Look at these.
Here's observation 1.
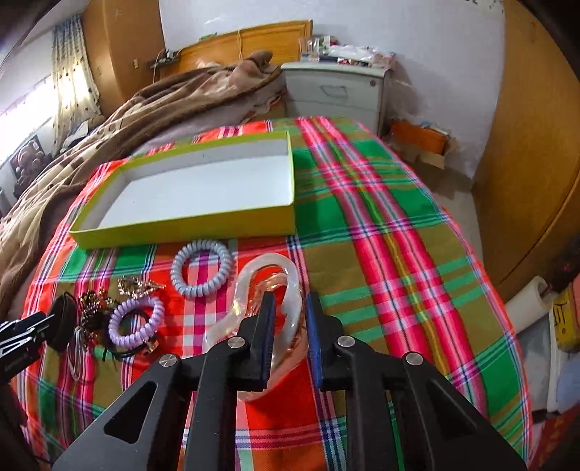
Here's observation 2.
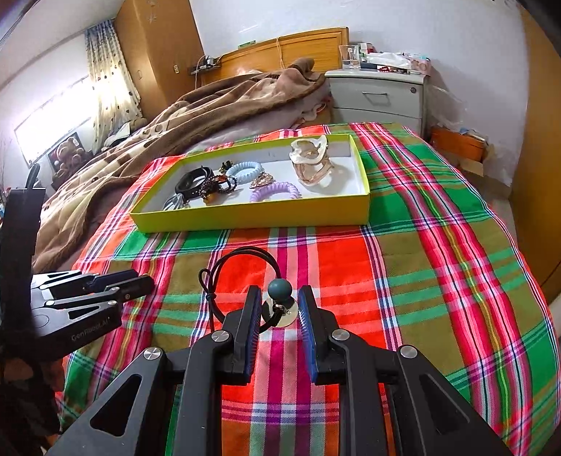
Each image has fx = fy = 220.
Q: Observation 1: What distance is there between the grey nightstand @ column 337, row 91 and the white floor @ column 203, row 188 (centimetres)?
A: 72.7 centimeters
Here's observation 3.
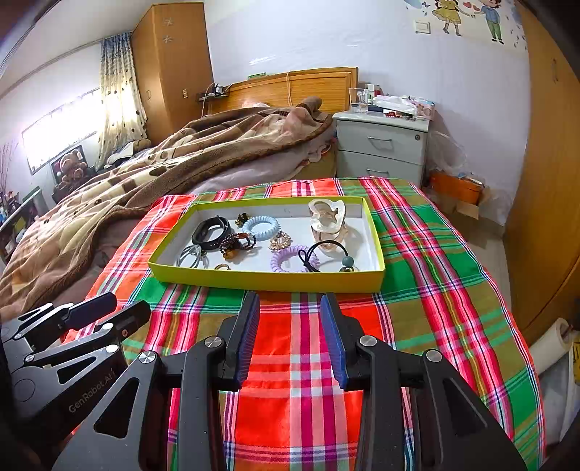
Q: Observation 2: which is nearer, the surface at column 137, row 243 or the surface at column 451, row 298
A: the surface at column 451, row 298
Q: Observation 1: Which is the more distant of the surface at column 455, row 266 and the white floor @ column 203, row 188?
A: the white floor @ column 203, row 188
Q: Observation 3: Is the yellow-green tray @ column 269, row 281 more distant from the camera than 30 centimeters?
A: no
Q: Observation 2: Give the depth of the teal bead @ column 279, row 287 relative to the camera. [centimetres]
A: 11.3 centimeters
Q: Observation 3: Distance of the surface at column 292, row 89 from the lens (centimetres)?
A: 121.9 centimeters
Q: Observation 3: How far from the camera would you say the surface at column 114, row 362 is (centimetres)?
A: 6.9 centimeters
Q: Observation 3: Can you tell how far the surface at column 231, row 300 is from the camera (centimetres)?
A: 23.1 centimeters
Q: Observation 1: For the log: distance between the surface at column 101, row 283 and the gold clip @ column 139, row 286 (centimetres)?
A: 6.4 centimeters
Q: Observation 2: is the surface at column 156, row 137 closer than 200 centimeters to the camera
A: yes
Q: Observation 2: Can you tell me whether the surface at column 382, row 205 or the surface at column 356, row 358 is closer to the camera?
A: the surface at column 356, row 358
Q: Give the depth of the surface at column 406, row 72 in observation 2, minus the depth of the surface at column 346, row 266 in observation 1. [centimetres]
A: 46.2 centimeters
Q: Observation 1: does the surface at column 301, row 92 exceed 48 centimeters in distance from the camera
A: yes
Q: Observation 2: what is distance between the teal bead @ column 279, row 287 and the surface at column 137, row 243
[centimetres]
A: 22.8 centimeters
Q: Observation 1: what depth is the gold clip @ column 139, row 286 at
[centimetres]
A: 15.6 centimeters
